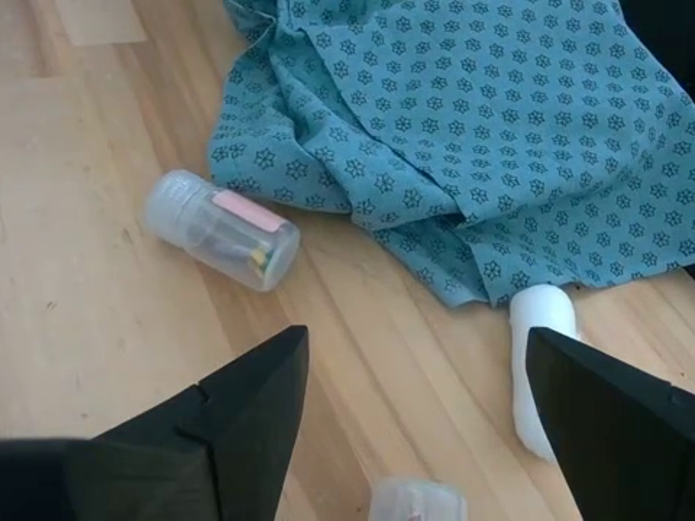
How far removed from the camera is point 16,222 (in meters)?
0.214

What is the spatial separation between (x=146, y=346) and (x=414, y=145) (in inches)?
6.42

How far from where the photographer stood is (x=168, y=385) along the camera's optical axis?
0.186 meters

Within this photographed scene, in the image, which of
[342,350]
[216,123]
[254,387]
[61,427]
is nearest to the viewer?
[254,387]

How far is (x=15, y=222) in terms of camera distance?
0.701ft

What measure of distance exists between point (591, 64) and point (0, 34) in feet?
1.136

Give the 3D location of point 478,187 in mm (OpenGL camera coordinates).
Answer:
(64, 36, -224)

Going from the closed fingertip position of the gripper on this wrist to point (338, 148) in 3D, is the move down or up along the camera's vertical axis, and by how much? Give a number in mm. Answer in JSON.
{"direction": "up", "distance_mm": 69}

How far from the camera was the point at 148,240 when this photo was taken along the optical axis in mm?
221

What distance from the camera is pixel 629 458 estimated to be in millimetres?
68

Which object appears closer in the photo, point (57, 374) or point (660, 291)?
point (57, 374)

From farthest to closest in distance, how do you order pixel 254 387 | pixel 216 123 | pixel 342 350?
pixel 216 123 → pixel 342 350 → pixel 254 387

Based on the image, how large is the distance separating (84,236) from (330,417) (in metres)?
0.135

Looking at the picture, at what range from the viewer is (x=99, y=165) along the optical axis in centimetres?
23.9

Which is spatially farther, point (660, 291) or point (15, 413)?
point (660, 291)

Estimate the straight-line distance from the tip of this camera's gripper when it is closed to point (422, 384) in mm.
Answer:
105

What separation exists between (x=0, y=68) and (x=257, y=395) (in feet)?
0.935

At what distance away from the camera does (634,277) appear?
26.8 centimetres

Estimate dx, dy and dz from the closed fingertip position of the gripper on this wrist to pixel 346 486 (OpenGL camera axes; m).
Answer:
(-0.019, -0.067, -0.069)

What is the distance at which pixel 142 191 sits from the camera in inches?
9.26

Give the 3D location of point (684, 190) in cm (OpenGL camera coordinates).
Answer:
(20.6, 4.3, -26.9)

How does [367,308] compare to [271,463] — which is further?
[367,308]

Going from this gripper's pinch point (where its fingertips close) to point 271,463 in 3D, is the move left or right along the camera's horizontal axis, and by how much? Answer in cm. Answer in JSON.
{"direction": "left", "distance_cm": 3.1}

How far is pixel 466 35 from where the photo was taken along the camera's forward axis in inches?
10.95

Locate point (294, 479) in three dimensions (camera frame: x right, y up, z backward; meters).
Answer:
(-0.019, -0.082, -0.175)

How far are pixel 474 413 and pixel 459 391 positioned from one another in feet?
0.036

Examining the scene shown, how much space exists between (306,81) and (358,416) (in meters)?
0.193
